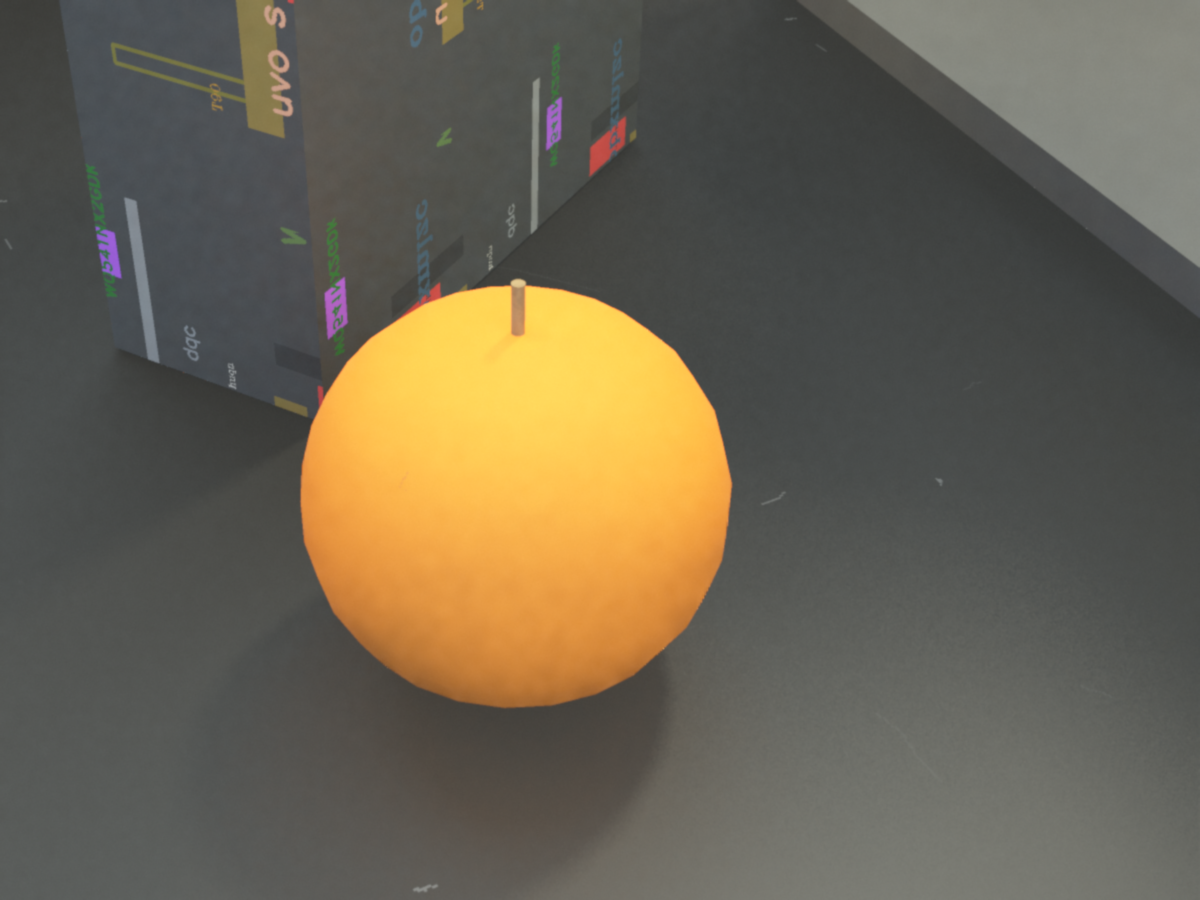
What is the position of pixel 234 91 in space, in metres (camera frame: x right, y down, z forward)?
(-0.075, -0.074, 0.368)

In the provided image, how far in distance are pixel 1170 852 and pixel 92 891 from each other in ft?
0.62

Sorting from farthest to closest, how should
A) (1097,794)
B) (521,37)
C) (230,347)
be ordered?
(521,37) → (230,347) → (1097,794)

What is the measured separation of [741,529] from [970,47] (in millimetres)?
232

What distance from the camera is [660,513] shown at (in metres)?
0.31

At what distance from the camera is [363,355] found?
325mm

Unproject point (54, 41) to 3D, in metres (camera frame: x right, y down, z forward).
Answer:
(-0.171, -0.128, 0.562)

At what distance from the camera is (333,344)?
0.40m

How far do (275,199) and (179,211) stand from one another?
0.03m

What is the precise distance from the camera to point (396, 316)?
1.398 feet

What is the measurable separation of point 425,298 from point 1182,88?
9.76 inches

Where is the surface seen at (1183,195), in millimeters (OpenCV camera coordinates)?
(157, -69, 484)

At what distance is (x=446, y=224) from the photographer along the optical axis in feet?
1.43

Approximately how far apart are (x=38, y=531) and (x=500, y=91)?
15.3 cm

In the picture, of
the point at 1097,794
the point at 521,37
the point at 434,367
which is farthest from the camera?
the point at 521,37

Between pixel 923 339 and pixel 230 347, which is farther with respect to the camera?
pixel 923 339

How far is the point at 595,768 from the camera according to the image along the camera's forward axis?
33.3cm

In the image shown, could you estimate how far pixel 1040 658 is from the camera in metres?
0.36

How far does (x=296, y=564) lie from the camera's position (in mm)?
374

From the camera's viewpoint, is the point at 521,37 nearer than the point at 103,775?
No

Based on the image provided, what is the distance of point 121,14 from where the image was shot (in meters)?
0.37

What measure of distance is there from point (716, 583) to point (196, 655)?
106 millimetres
